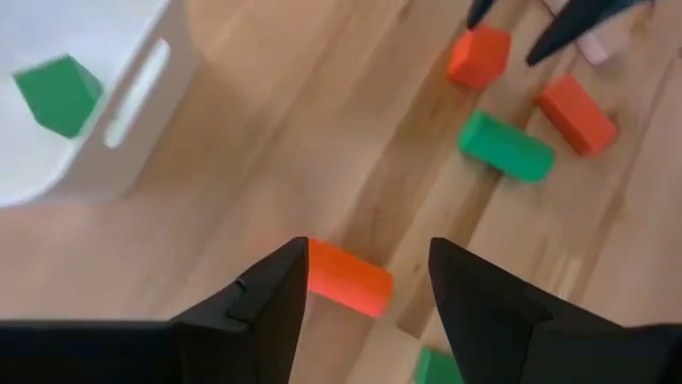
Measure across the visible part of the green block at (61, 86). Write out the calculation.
Physical size ~ 3.7 cm
Opposite edges: (34, 118), (81, 65)
Size in the image = sqrt((81 - 34)**2 + (118 - 65)**2) = 71 px
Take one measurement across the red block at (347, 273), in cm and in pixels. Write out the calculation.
Physical size ~ 3.0 cm
Opposite edges: (335, 302), (355, 256)
Size in the image = sqrt((355 - 335)**2 + (302 - 256)**2) = 50 px
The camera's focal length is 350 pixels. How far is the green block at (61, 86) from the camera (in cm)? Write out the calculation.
Distance from the camera = focal length * physical size / size in the image = 350 * 3.7 / 71 = 18.2 cm
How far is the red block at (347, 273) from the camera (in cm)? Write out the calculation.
Distance from the camera = focal length * physical size / size in the image = 350 * 3.0 / 50 = 21.0 cm
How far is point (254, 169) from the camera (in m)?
0.231
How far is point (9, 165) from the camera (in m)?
0.203
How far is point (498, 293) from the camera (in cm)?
7.1
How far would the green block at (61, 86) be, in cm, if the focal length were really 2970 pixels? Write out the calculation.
Distance from the camera = focal length * physical size / size in the image = 2970 * 3.7 / 71 = 154.8 cm
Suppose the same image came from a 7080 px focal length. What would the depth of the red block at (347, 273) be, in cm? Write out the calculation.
Distance from the camera = focal length * physical size / size in the image = 7080 * 3.0 / 50 = 424.8 cm
